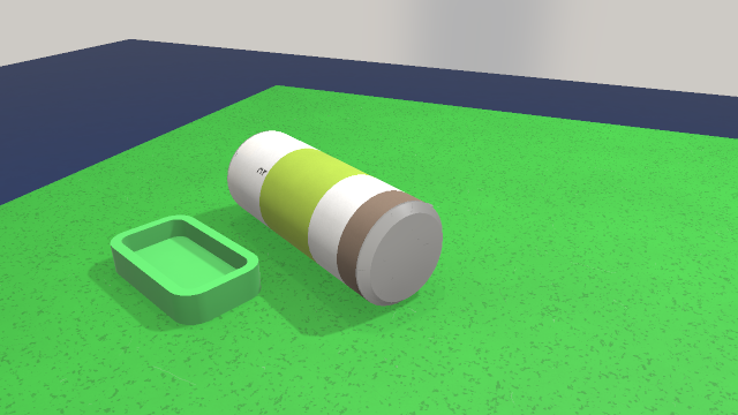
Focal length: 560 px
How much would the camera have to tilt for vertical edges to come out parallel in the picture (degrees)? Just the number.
26
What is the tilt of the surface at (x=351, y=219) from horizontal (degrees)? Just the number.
45
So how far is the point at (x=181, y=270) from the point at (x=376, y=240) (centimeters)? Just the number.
11.0
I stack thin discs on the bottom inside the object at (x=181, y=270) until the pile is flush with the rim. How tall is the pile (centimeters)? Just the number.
1.1
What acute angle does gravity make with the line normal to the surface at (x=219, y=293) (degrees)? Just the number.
89
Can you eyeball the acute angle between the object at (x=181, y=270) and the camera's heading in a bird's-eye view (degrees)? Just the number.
47
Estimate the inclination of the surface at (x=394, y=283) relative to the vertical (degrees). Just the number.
0
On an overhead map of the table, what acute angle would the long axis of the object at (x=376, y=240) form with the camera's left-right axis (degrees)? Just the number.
51
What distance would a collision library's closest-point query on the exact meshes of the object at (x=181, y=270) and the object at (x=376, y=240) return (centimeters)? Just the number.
2.1
